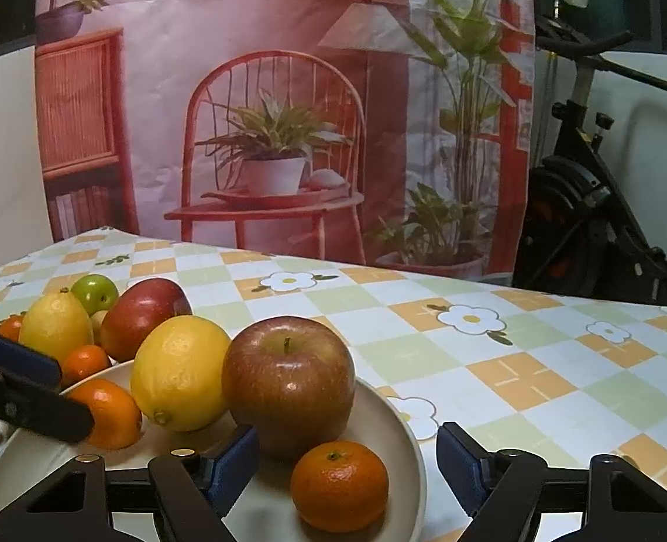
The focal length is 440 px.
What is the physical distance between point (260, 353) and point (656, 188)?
1.373 meters

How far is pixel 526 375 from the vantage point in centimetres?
25.9

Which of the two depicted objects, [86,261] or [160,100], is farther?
[160,100]

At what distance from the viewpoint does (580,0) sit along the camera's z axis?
1.218 meters

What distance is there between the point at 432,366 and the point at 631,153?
1.326 metres

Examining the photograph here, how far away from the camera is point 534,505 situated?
0.066 metres

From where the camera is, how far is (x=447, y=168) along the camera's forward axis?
1085 millimetres

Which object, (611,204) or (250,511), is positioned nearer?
(250,511)

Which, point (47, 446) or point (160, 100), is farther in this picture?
point (160, 100)

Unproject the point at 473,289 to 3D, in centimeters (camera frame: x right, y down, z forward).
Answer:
(13.3, 1.6, 40.3)

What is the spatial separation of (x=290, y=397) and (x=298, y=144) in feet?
2.817

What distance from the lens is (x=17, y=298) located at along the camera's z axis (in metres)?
0.403

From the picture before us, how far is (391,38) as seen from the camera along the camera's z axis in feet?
3.049

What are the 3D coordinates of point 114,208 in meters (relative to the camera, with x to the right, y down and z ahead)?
(-0.474, -0.149, 0.866)

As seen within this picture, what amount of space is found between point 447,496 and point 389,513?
0.132 feet

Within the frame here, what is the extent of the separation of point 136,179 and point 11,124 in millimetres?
556

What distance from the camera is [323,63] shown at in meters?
0.907

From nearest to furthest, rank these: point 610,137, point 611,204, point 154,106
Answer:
point 154,106 < point 611,204 < point 610,137

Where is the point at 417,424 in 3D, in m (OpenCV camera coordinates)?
(0.045, 0.081, 0.219)

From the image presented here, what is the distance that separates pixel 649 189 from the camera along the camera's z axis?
3.551 ft

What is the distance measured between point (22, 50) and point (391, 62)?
1024 millimetres

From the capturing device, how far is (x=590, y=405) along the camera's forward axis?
0.732 ft

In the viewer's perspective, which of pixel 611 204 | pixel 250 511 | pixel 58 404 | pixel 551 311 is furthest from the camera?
pixel 611 204
